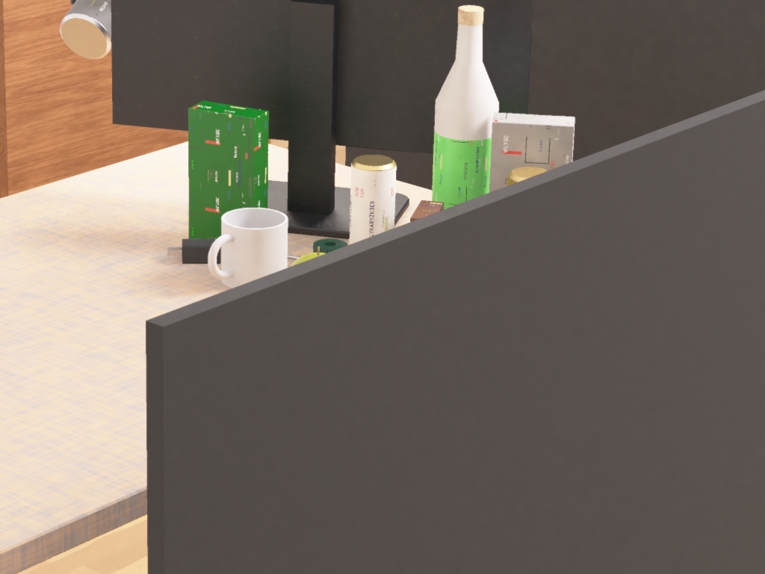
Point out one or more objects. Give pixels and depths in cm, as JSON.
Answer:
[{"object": "box", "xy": [225, 164], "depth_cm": 293.4}, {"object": "mug", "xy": [249, 246], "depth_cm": 282.0}]

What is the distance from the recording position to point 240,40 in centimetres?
304.5

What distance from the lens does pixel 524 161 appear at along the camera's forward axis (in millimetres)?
2882

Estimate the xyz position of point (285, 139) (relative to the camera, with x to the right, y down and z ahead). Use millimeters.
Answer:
(-122, -185, 3076)

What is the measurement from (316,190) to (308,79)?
0.471 ft

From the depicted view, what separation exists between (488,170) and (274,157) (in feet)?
1.56

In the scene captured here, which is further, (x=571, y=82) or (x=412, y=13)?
(x=571, y=82)

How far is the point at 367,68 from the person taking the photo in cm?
302.0

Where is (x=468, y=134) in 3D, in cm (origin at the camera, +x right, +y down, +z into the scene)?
(10.2, -18.1, 290.5)

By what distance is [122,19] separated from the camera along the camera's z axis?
10.076 ft

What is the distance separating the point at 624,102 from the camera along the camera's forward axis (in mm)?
3316

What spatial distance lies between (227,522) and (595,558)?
2.041 feet

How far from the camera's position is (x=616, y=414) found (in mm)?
2556

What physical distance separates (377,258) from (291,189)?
2.994ft

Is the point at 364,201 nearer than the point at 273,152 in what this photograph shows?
Yes

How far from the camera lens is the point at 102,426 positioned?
2469 millimetres

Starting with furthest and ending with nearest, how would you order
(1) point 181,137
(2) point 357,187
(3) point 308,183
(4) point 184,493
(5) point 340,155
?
(5) point 340,155
(1) point 181,137
(3) point 308,183
(2) point 357,187
(4) point 184,493

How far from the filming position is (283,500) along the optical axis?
2.15m
